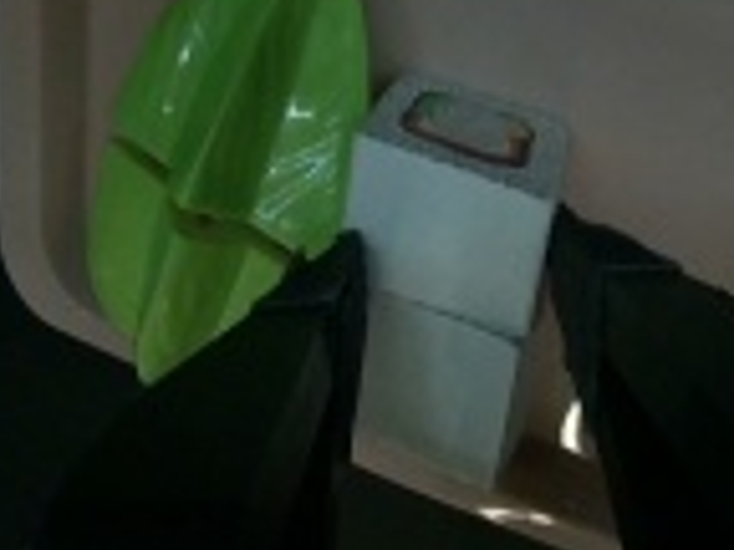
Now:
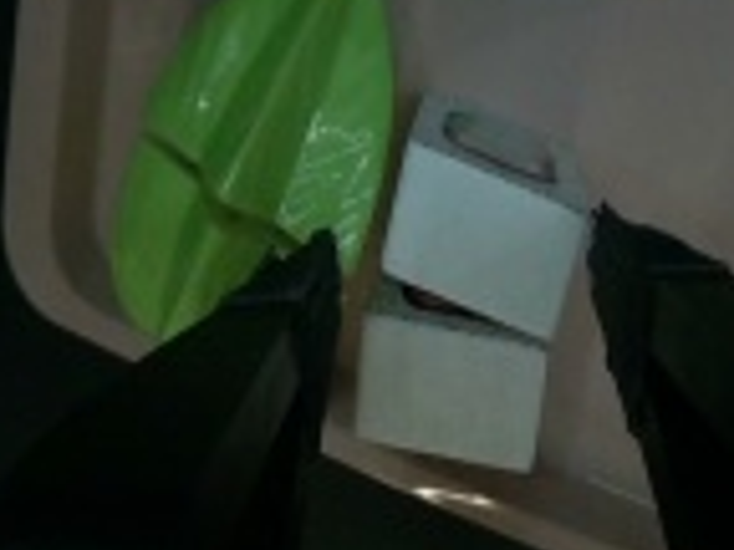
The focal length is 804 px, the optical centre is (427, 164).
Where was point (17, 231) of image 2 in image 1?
[9, 236]
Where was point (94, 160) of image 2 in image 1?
[80, 158]
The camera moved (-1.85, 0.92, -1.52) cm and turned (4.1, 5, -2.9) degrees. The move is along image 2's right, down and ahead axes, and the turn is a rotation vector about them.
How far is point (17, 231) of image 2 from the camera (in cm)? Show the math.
Match in image 1: (9, 236)
Lens distortion: small, but non-square pixels can throw off triangulation
Depth ~ 20.9 cm
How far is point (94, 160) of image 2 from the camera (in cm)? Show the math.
Match in image 1: (80, 158)
Lens distortion: small
Without the rotation = (80, 158) rotated by (-4.1, -5, 2.9) degrees = (-8, 196)
Shift in x = -8 - 94 = -102 px
Pixels from centre = -8 - 427 = -435 px
Depth = (focal length * move right - pixels from centre * move ahead) / shift = (804 * (-1.85) - (-435) * (-1.52)) / (-102) = (-1487.4 - 661.2) / (-102) = -2148.6 / (-102) = 21.1 cm
